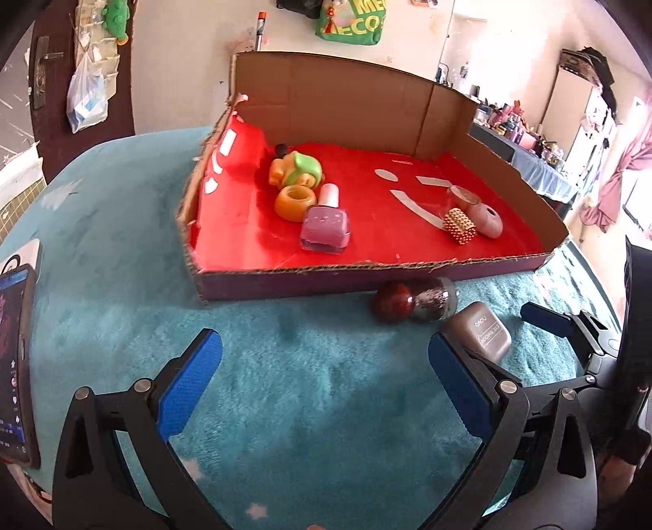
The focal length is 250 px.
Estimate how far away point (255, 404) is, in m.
0.11
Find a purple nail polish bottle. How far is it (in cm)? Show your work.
Location: (324, 230)
Edge pixels: (306, 215), (348, 221)
Apparent size = sqrt((348 - 306)**2 + (221 - 215)**2) = 42 px
Real size ~ 3.1 cm
Distance from the camera = focal length * real size / apparent size = 250 * 3.1 / 42 = 18.5 cm
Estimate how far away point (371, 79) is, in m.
0.27
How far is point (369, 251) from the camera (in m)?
0.20
